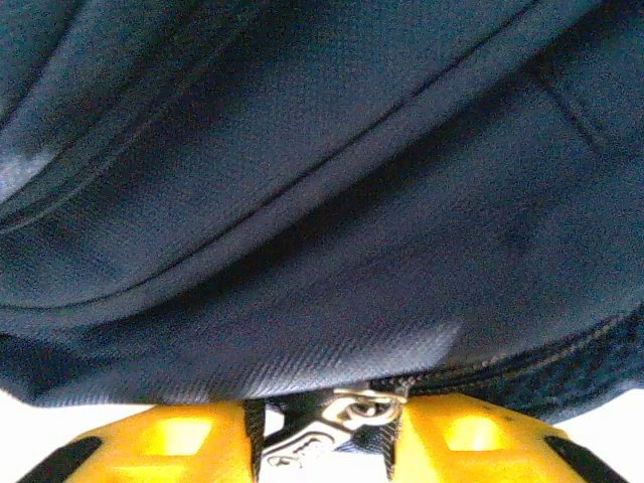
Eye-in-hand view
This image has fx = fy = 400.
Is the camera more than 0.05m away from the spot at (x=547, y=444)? yes
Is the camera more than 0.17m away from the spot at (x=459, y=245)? no
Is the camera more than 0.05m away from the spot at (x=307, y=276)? yes
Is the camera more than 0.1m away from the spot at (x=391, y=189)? no
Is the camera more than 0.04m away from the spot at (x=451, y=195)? yes
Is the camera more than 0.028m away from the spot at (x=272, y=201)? yes
